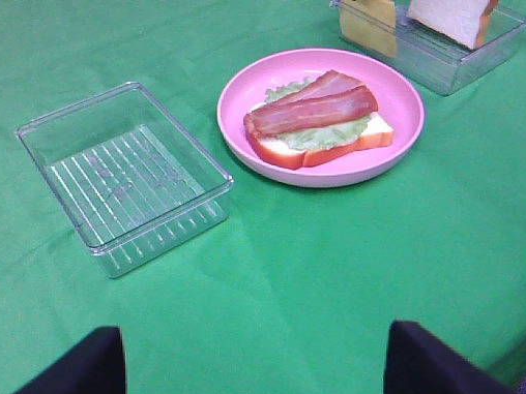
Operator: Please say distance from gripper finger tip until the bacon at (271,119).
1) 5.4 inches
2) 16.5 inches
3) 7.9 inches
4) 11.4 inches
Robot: 2
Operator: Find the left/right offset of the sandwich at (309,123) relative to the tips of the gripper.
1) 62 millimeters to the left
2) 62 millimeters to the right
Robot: 2
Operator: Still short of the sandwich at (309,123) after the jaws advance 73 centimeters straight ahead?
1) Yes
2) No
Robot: 2
